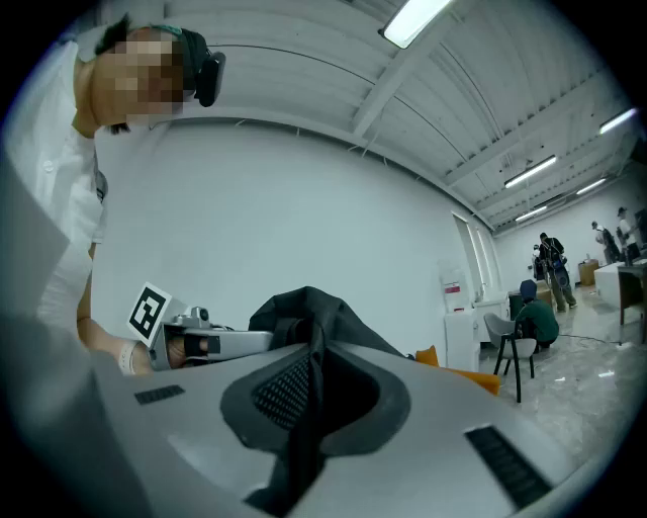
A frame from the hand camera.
Operator: Which one is farther, camera-wise: the surface at (x=356, y=256) or the surface at (x=451, y=176)?
Robot: The surface at (x=451, y=176)
Operator: The surface at (x=312, y=212) to the surface at (x=356, y=256), how far? Report lengths in cm.
Robot: 43.2 cm
Operator: how far is it the surface at (x=451, y=176) to the surface at (x=339, y=214)
Report lengths in cm.
Robot: 241.9 cm
Operator: distance camera the surface at (x=339, y=214)
Report lengths in cm.
Robot: 111.5 cm
Operator: Can you measure the surface at (x=379, y=175) to the surface at (x=192, y=278)? Report lengths in cm.
Robot: 189.1 cm
